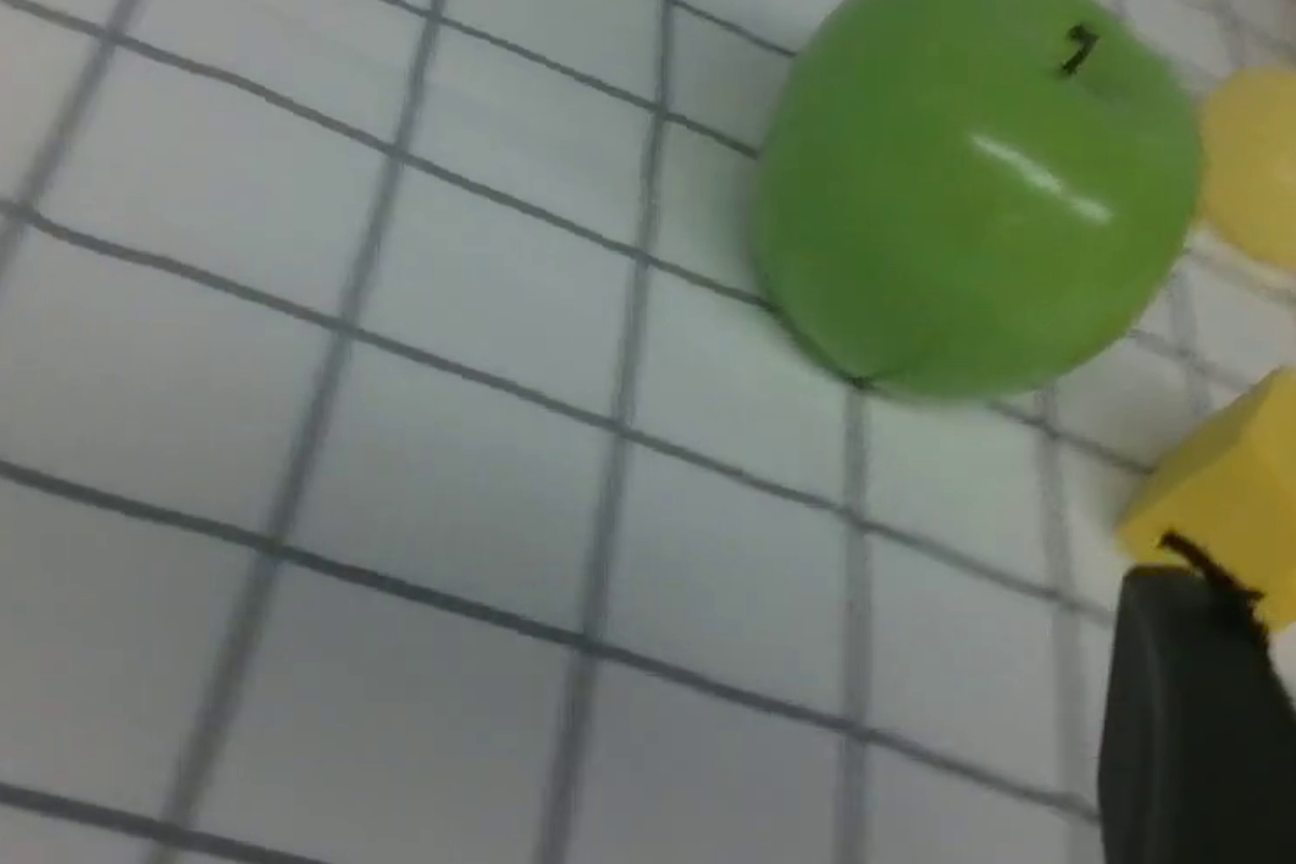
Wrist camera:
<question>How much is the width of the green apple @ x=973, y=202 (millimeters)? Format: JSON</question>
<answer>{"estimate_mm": 74}</answer>
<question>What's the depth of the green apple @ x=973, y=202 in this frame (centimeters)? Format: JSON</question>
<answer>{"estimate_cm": 25.2}</answer>
